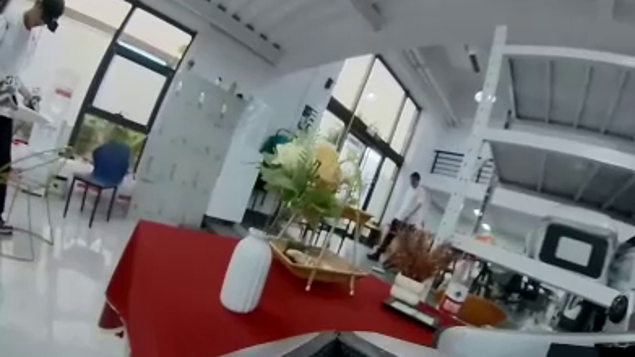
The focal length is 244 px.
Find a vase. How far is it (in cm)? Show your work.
Pixel: (247, 270)
Edges: (227, 264), (267, 278)
Size in the image = √((267 - 227)² + (278 - 264)²) = 42 px
Real size ≈ 6.2 cm
Depth = focal length × real size / size in the image = 244 × 6.2 / 42 = 36.0 cm
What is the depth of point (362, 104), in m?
5.312
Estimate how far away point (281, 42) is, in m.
3.106
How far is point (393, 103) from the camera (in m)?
6.079
